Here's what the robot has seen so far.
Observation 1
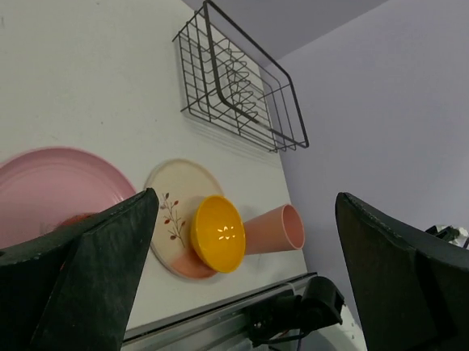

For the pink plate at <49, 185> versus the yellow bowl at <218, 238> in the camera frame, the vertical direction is up.
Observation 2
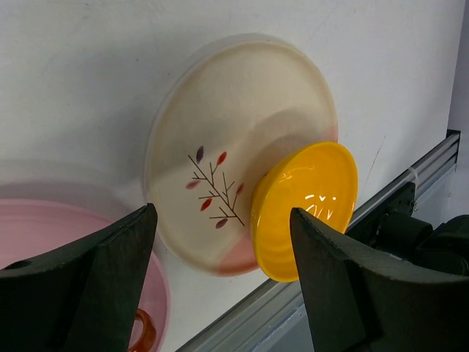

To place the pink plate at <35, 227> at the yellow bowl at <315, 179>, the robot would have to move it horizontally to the right in the image.
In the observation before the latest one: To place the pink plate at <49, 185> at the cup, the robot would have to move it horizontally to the right in the image.
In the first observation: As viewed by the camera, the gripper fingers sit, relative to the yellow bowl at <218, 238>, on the right.
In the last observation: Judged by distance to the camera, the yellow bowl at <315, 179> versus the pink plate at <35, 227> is farther.
